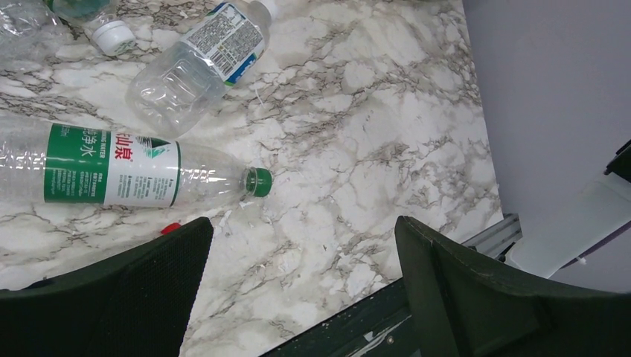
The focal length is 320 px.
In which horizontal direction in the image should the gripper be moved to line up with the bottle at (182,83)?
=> left
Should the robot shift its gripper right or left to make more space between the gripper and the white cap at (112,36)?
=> right
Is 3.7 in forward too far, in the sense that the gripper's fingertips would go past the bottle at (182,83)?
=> no
